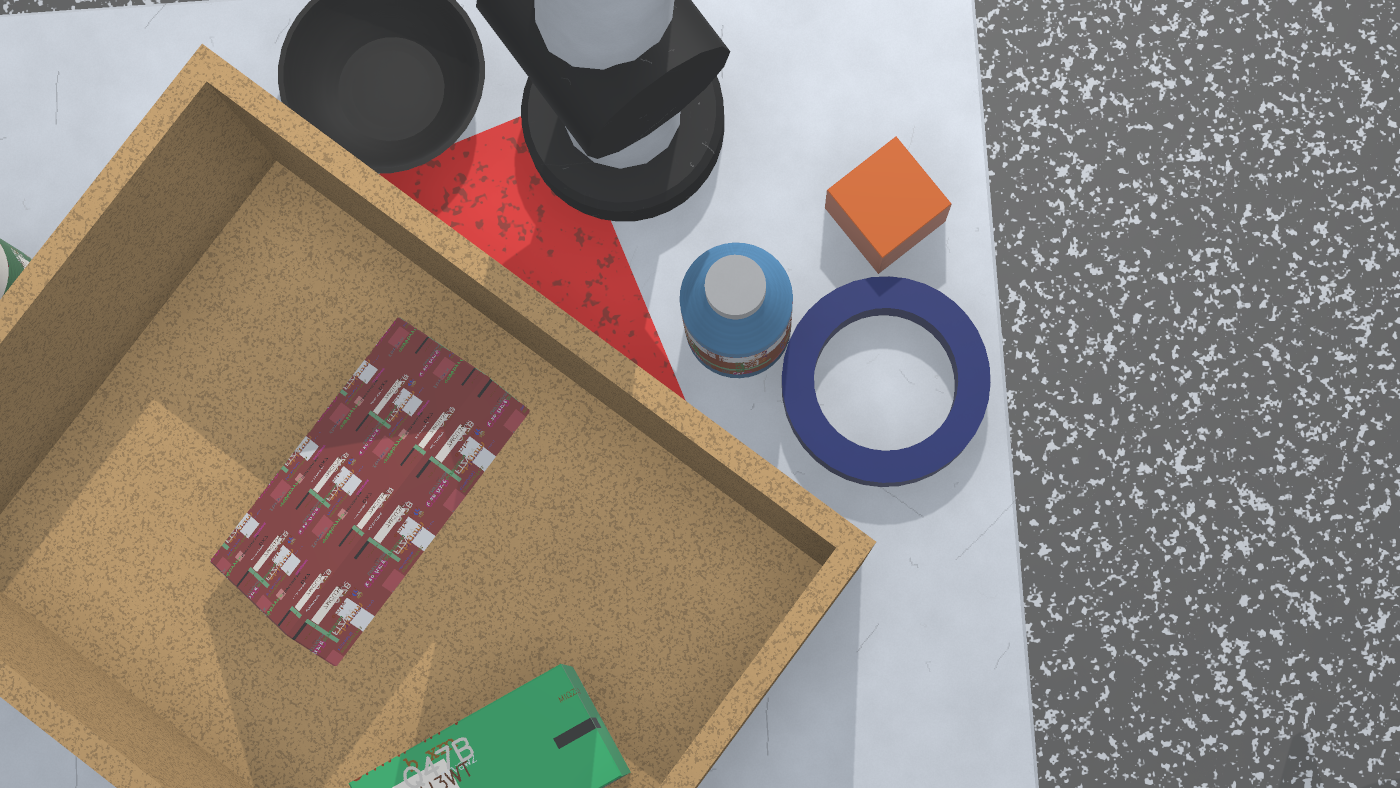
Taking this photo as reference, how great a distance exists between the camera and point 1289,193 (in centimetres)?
194.5

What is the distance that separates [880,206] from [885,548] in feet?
0.60

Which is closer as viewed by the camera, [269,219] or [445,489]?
[445,489]

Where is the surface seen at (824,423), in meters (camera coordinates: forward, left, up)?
(1.274, -0.066, -0.016)

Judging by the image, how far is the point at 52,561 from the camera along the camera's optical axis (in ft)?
4.25

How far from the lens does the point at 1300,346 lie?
1.93 meters

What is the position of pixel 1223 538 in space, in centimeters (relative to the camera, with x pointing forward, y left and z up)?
(191.0, -41.3, -11.4)

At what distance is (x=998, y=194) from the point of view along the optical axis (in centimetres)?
195.1

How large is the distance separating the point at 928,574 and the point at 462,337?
0.28m

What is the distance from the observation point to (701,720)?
50.24 inches

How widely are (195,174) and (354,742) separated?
0.31 m

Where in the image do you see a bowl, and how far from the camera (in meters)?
(384, 76), 1.325 meters

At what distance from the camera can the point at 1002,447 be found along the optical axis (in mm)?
1294

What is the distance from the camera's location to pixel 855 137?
51.90 inches

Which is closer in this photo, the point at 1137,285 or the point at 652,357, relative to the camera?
the point at 652,357

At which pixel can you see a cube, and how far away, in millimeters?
(887, 205), 1265 millimeters

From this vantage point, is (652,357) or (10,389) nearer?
(10,389)

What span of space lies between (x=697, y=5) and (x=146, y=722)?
483 millimetres

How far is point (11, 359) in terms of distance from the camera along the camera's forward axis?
1.17 m
